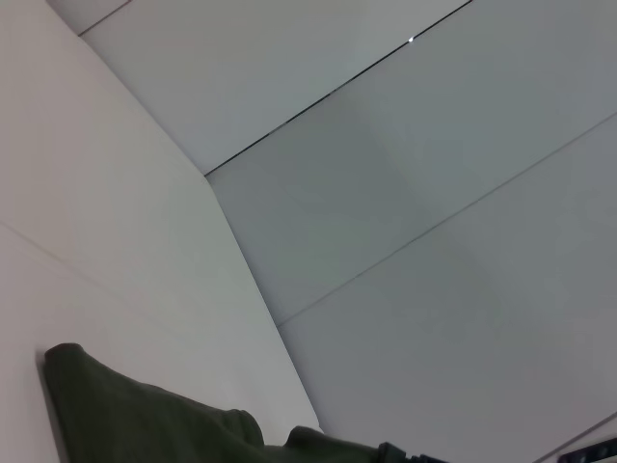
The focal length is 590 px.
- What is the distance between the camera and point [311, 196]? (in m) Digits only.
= 1.141
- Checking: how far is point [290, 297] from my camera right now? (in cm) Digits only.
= 106.0
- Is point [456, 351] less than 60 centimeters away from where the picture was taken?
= nope
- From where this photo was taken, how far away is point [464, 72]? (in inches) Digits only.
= 45.1
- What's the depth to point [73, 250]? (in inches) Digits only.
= 18.2
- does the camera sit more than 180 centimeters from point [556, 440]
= nope
